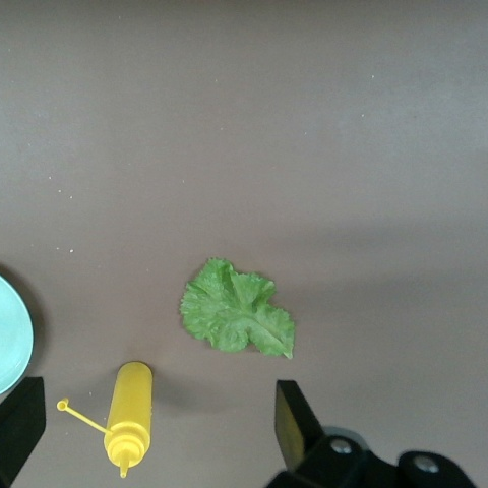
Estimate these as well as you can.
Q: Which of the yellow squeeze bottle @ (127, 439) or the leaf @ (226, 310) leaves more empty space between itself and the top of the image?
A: the yellow squeeze bottle
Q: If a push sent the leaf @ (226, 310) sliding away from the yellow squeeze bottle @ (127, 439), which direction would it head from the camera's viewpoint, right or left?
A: right
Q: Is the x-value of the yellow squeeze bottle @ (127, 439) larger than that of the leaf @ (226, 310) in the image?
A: no
